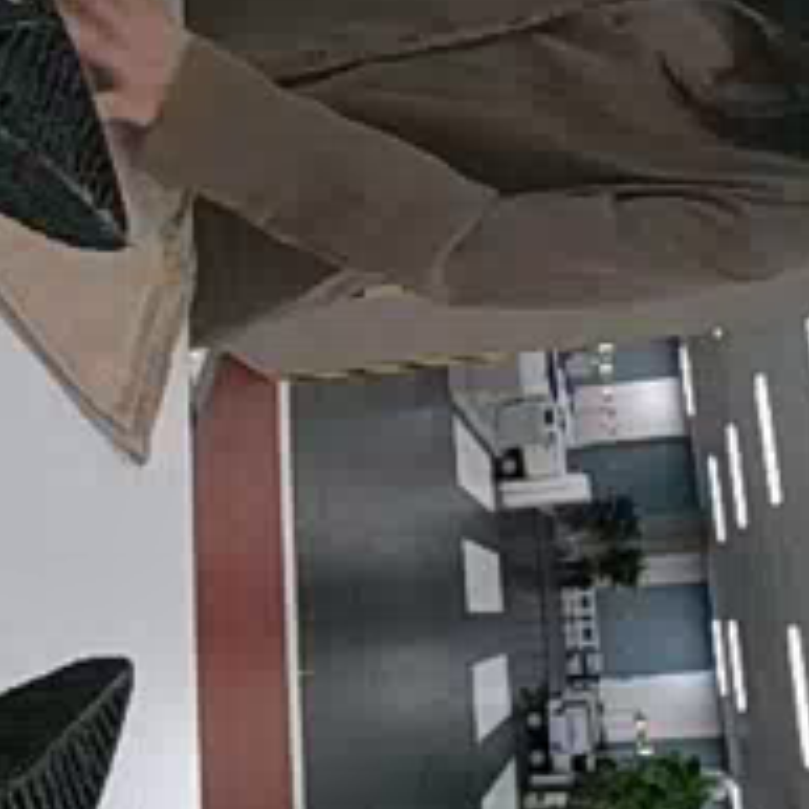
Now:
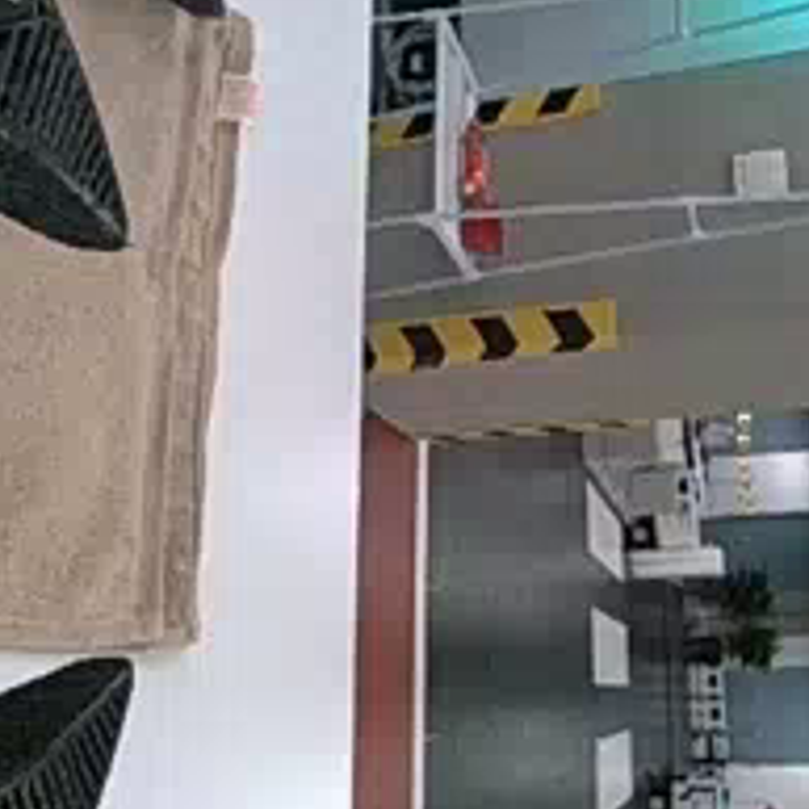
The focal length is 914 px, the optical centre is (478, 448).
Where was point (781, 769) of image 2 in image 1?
[649, 679]
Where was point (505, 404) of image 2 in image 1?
[362, 343]
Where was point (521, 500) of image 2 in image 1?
[388, 437]
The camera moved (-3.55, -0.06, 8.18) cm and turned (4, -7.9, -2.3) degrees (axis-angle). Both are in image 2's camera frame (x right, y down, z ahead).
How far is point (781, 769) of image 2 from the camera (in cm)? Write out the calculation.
Same point in image 1: (649, 679)
Lens distortion: small
Corrected for the turn = (649, 679) rotated by (-4, 7.9, 2.3) degrees = (778, 768)
Parallax in x = 778 − 781 = -3 px, too small to triangulate
Depth by eye ≈ 1428.8 cm
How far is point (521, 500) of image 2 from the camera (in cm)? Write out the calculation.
Same point in image 1: (388, 437)
Lens distortion: small
Corrected for the turn = (388, 437) rotated by (-4, 7.9, 2.3) degrees = (514, 500)
Parallax in x = 514 − 521 = -7 px, too small to triangulate
Depth by eye ≈ 475.3 cm
